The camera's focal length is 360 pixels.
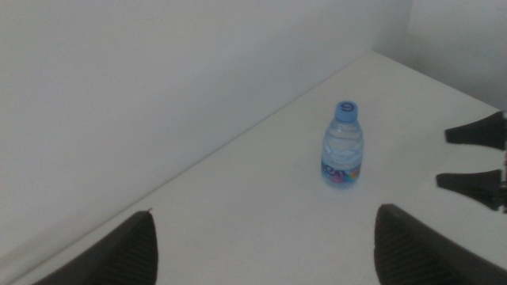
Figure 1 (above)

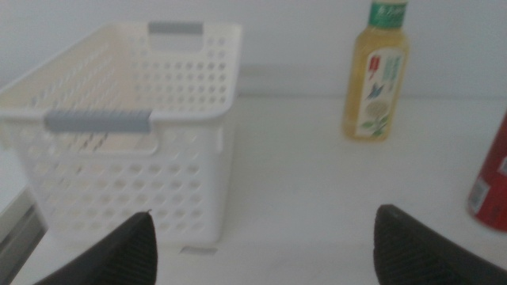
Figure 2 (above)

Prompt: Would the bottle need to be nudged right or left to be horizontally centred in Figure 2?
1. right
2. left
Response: 2.

